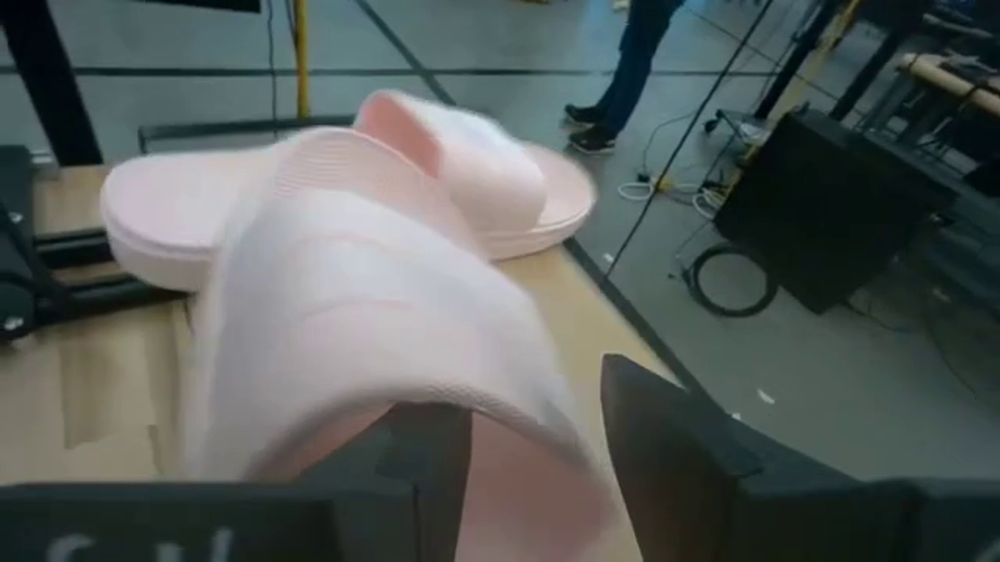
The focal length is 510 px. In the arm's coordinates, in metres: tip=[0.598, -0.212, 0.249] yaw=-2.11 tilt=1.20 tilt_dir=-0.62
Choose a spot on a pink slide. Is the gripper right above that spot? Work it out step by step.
Pink slide: at (360, 319)
Going straight down, the gripper lands at: (545, 367)
Gap right in the picture ≈ -0.039 m
Gap up in the picture ≈ -0.006 m, ignoring height (the point only appears above the landing spot because of the viewpoint)
Picture right, in the arm's axes = (cos(yaw), sin(yaw)) = (cos(-2.11), sin(-2.11)) = (-0.513, -0.858)
Picture up, in the arm's axes = (-sin(yaw), cos(yaw)) = (0.858, -0.513)
Move = gap right × picture right + gap up × picture up = -0.039 × (-0.513, -0.858) + (-0.006) × (0.858, -0.513) = (0.015, 0.037) m
Target = tip + move = (0.598, -0.212) + (0.015, 0.037) = (0.613, -0.175) m
Length of the move = √(0.015² + 0.037²) = 0.040 m
Lined up (within 0.02 m)? 0.040 ≥ 0.02, so no
